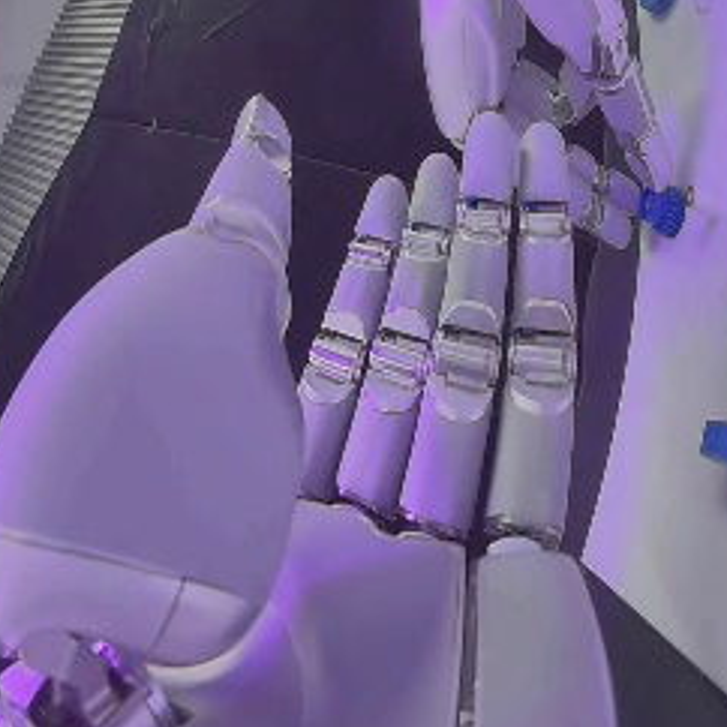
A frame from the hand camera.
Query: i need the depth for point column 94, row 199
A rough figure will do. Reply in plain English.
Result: The depth is 33 inches.
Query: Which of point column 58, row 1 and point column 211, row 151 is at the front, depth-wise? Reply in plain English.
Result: Point column 211, row 151, I think.
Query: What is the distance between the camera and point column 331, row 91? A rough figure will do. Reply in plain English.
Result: It's roughly 30 inches from the lens.
